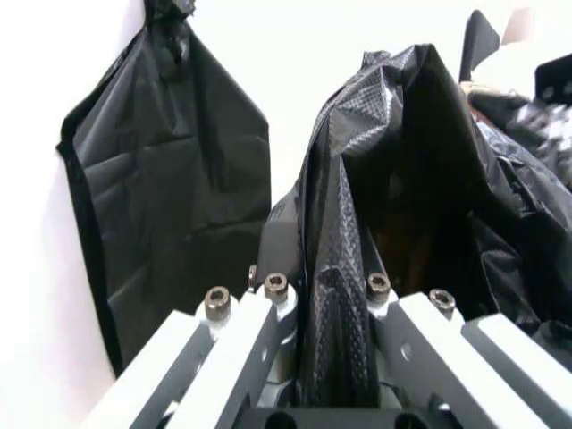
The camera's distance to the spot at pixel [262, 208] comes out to 520 millimeters.
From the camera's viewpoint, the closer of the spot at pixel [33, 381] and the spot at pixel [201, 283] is the spot at pixel [33, 381].
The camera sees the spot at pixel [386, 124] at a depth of 117 millimeters.
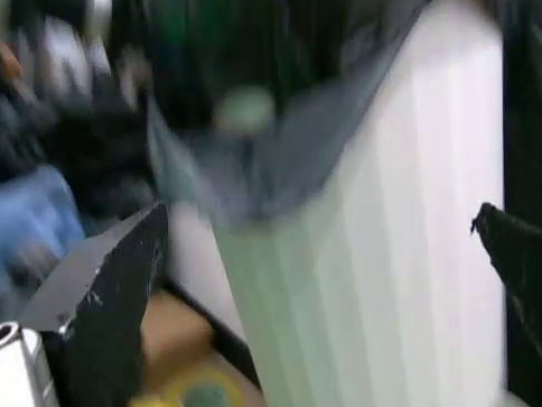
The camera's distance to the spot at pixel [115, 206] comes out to 844 millimeters.
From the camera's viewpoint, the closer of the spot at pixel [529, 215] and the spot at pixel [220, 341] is the spot at pixel [529, 215].
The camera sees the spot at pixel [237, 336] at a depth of 741 millimeters.
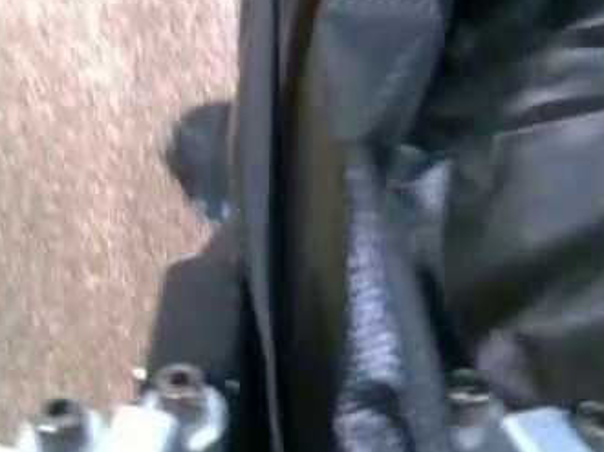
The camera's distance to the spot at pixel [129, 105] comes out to 379 millimeters.
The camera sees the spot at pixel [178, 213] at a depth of 375 millimeters.
